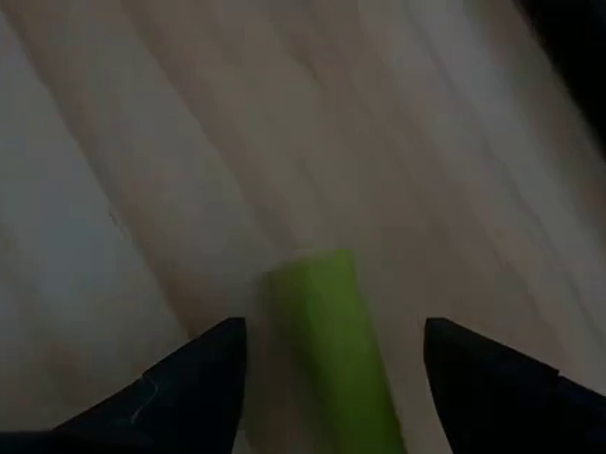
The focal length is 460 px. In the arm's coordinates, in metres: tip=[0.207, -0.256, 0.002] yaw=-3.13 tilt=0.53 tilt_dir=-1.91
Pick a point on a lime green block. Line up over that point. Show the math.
Lime green block: at (336, 359)
Where the gripper would land: (337, 334)
Error right in the picture ≈ -0.001 m
Error up in the picture ≈ -0.006 m
Picture right, in the arm's axes = (cos(yaw), sin(yaw)) = (cos(-3.13), sin(-3.13)) = (-1.000, -0.012)
Picture up, in the arm's axes = (-sin(yaw), cos(yaw)) = (0.012, -1.000)
Move = error right × picture right + error up × picture up = -0.001 × (-1.000, -0.012) + (-0.006) × (0.012, -1.000) = (0.001, 0.006) m
Target = tip + move = (0.207, -0.256) + (0.001, 0.006) = (0.208, -0.250) m
Length of the move = √(0.001² + 0.006²) = 0.006 m
Lined up before the move (within 0.02 m)? 0.006 < 0.02, so yes
